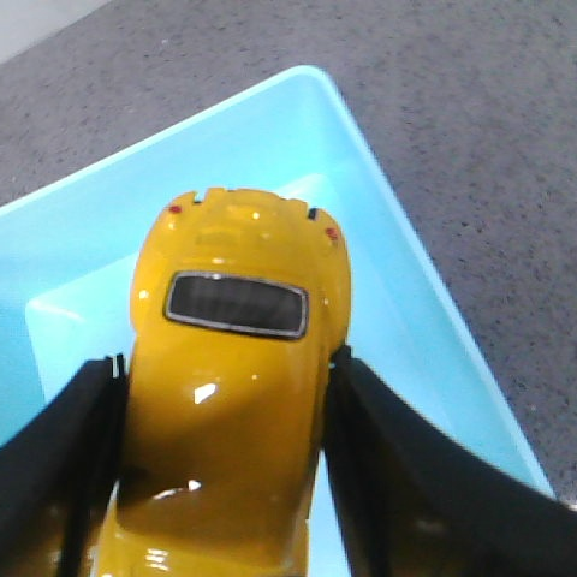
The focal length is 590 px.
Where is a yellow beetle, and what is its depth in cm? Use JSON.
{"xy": [241, 289], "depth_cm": 10.8}
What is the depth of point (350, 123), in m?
0.264
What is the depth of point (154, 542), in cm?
10.4
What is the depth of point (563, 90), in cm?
35.0
